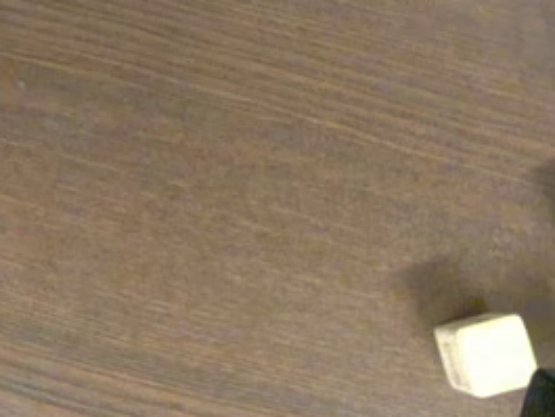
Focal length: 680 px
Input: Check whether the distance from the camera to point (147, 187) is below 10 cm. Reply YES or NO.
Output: NO
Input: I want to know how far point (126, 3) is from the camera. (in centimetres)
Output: 35.1
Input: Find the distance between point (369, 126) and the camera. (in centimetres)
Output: 35.5
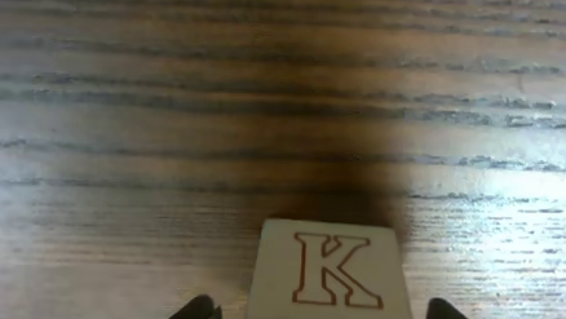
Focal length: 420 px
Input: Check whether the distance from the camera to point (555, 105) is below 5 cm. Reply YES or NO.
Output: NO
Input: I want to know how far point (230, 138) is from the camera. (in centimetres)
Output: 8.9
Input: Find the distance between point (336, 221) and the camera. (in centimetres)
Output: 9.7
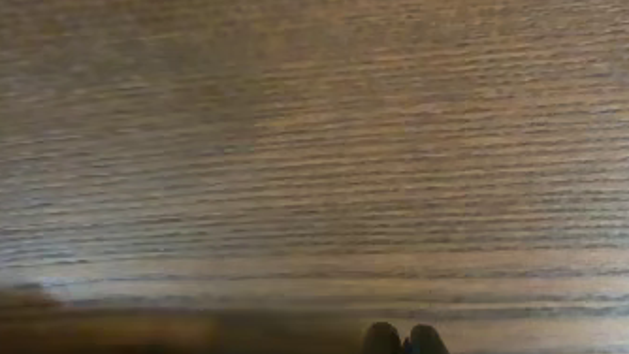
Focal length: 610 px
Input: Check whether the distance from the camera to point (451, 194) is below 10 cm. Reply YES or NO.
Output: NO
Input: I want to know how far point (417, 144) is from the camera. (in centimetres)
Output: 14.3
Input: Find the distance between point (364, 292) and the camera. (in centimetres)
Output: 15.4
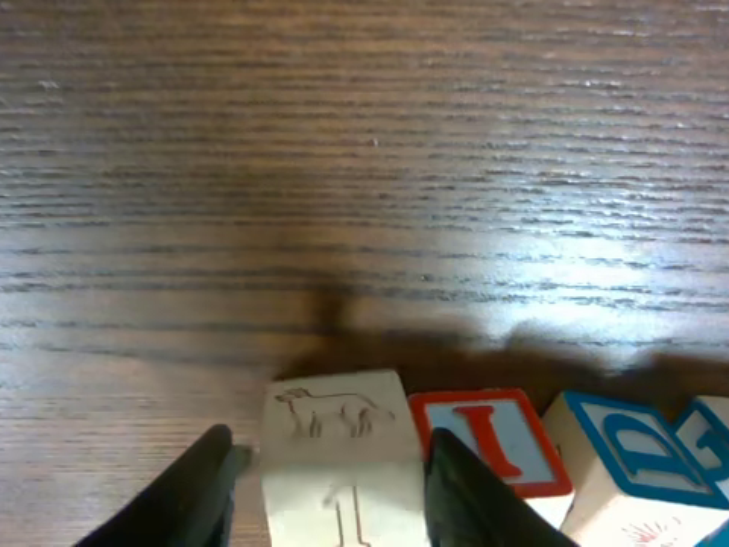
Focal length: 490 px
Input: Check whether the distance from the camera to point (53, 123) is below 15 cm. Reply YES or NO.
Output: YES
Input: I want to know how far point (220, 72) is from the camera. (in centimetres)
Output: 7.8
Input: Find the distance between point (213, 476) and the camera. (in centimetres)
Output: 7.7
